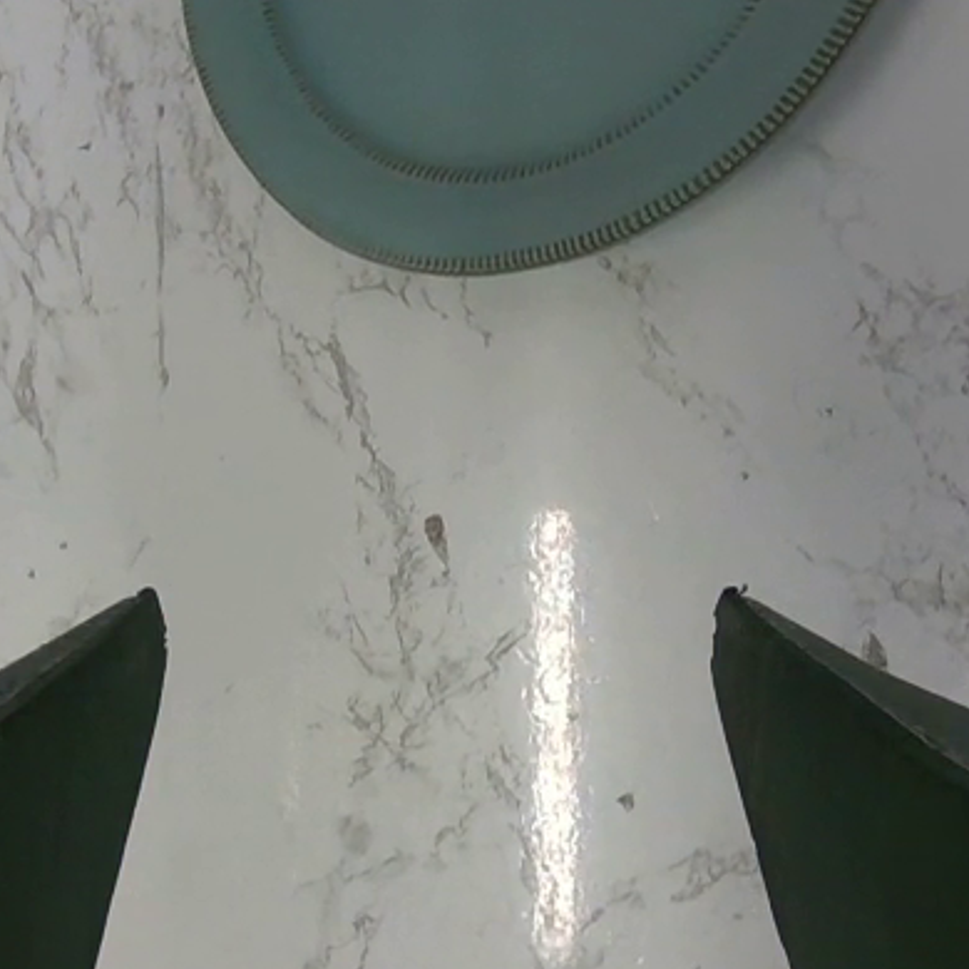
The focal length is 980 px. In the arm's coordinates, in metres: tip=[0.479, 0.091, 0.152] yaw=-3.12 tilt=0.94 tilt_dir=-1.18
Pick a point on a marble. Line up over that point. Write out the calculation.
Marble: pixel (913, 386)
Spot straight below the gripper: (659, 554)
Gap right in the image ≈ 0.064 m
Gap up in the image ≈ 0.043 m
Image right, in the arm's axes = (cos(yaw), sin(yaw)) = (cos(-3.12), sin(-3.12)) = (-1.000, -0.022)
Image up, in the arm's axes = (-sin(yaw), cos(yaw)) = (0.022, -1.000)
Move = gap right · image right + gap up · image up = 0.064 · (-1.000, -0.022) + 0.043 · (0.022, -1.000) = (-0.063, -0.044) m
Target = tip + move = (0.479, 0.091) + (-0.063, -0.044) = (0.416, 0.047) m
Length of the move = √((-0.063)² + (-0.044)²) = 0.077 m
Lined up before the move (within 0.02 m)? 0.077 ≥ 0.02, so no
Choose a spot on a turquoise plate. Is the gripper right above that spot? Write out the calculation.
Turquoise plate: pixel (478, 80)
Spot straight below the gripper: (659, 554)
Gap right in the image ≈ -0.048 m
Gap up in the image ≈ 0.135 m
Image right, in the arm's axes = (cos(yaw), sin(yaw)) = (cos(-3.12), sin(-3.12)) = (-1.000, -0.022)
Image up, in the arm's axes = (-sin(yaw), cos(yaw)) = (0.022, -1.000)
Move = gap right · image right + gap up · image up = -0.048 · (-1.000, -0.022) + 0.135 · (0.022, -1.000) = (0.051, -0.134) m
Target = tip + move = (0.479, 0.091) + (0.051, -0.134) = (0.530, -0.043) m
Length of the move = √(0.051² + (-0.134)²) = 0.143 m
Lined up (within 0.02 m)? 0.143 ≥ 0.02, so no
